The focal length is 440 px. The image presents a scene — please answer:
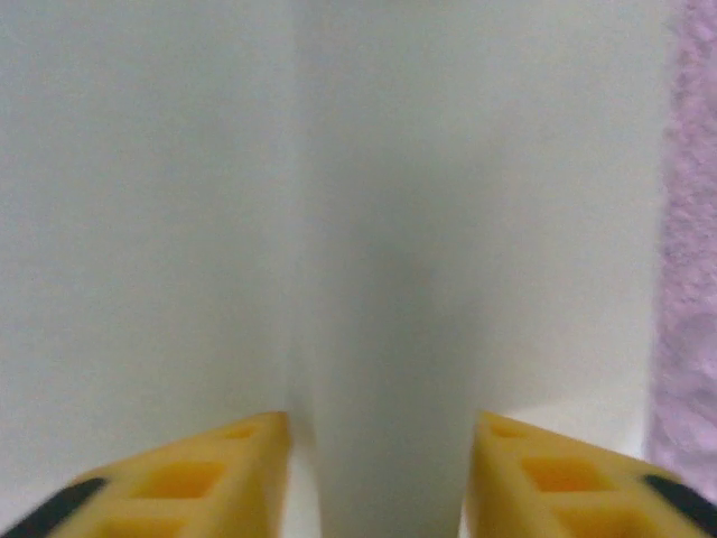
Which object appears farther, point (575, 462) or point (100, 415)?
point (100, 415)

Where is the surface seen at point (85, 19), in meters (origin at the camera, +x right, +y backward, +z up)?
(-0.044, -0.069, 0.039)

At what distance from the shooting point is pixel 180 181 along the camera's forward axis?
7.7cm

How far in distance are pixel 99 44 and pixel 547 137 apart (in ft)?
0.26

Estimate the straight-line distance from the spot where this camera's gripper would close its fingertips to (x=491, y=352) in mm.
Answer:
31

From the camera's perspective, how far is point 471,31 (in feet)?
0.24

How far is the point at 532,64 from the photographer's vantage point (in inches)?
3.01

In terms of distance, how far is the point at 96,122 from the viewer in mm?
73

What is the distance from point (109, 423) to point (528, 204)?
96 mm

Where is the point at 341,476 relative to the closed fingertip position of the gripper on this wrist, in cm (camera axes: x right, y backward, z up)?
(-0.6, -0.1, -0.9)

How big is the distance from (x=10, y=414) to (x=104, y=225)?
0.152 feet

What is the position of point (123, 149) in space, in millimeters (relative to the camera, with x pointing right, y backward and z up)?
(-41, -75, 21)

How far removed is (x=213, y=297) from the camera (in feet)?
0.28

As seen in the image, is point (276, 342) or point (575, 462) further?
point (276, 342)

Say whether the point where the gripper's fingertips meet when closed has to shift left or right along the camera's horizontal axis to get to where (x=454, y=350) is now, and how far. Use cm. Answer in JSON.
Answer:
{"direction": "right", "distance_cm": 1.7}

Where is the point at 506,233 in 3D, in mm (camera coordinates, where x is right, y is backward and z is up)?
(28, -85, 7)

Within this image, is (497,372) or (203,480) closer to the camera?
(203,480)

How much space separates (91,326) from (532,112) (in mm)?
92

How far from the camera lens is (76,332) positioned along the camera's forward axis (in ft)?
0.28

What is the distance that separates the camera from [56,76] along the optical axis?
0.232 ft

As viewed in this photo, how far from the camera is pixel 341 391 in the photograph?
0.293 feet

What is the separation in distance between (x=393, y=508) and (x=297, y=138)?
7.5 cm

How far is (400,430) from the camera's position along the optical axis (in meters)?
0.09
